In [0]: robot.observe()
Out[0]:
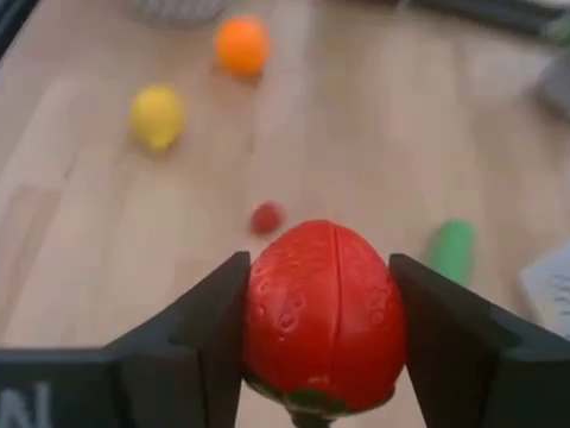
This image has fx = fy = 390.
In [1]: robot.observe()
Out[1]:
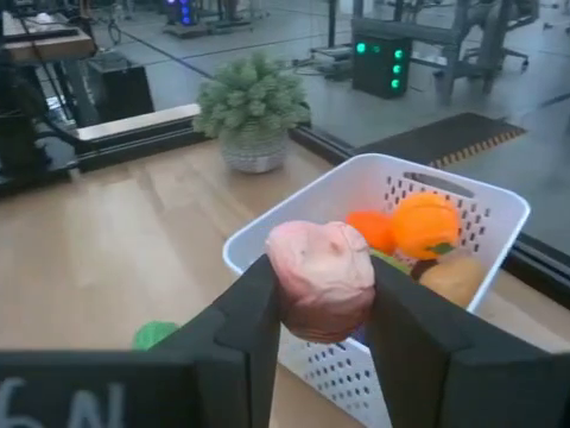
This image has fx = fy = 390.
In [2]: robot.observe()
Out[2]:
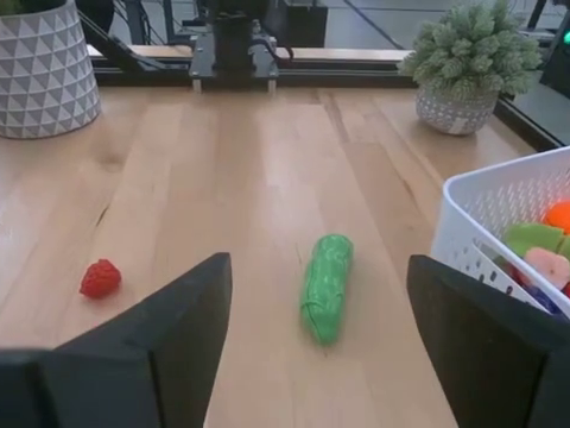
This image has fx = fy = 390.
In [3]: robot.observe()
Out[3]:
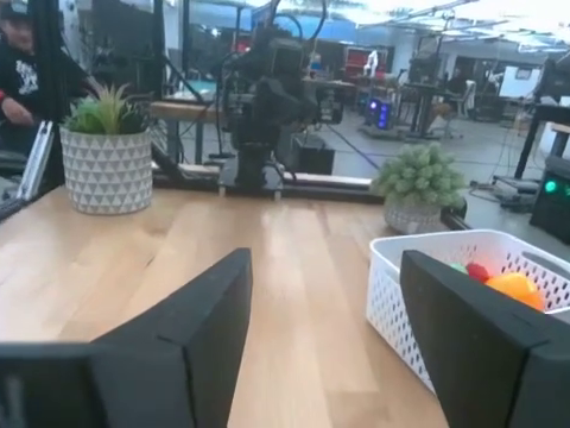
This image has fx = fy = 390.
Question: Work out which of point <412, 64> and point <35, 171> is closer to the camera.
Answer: point <35, 171>

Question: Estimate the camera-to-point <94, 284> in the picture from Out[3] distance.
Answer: 428 millimeters

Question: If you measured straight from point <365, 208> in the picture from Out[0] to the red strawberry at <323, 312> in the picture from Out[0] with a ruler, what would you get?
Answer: 282 millimeters

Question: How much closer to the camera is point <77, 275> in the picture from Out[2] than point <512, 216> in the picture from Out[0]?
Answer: 101 millimeters

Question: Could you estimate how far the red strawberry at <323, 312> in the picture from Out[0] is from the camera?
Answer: 81 millimeters

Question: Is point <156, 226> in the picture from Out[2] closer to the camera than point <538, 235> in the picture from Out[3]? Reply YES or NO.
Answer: YES

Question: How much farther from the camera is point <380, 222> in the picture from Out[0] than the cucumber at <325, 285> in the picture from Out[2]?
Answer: 92 millimeters

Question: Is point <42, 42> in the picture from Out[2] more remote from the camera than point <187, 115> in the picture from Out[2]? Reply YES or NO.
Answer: NO

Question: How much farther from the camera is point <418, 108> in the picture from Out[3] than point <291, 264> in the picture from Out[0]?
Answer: 4732 millimeters

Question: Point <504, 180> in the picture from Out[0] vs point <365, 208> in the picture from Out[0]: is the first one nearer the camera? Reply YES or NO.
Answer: NO

